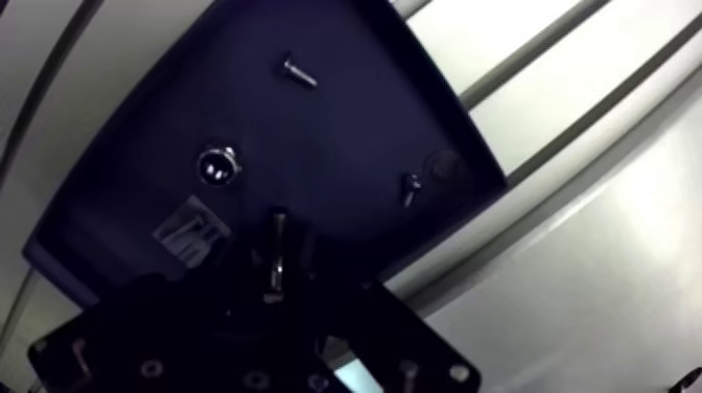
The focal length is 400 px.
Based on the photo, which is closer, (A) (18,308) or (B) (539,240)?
(B) (539,240)

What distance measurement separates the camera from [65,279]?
170mm

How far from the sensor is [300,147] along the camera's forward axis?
0.168 meters

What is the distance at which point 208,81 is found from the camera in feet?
0.495

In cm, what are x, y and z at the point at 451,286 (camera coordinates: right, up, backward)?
(5.8, -4.4, -21.2)

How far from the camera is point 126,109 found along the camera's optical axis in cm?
14.0

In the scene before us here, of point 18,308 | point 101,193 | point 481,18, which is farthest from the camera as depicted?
point 18,308

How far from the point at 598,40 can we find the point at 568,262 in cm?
12.5

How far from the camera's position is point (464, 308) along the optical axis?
0.218 meters

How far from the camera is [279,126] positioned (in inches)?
6.41

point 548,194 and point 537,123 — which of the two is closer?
point 537,123

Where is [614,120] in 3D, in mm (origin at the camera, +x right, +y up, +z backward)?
(143, 46, -175)

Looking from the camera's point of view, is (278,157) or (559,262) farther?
(559,262)

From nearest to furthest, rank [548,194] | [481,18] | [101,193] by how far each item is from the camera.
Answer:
[481,18], [101,193], [548,194]

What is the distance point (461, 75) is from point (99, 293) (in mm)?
211

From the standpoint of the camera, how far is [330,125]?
0.537 feet

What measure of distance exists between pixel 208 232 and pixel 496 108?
0.486 ft

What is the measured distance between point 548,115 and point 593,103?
0.028m

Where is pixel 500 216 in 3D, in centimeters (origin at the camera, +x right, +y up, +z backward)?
(8.1, -0.5, -20.1)

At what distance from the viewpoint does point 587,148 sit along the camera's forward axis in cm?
18.3

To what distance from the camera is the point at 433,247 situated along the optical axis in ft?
0.667

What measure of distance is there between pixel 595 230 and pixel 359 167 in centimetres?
13.9

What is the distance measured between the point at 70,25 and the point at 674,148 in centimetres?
32.1
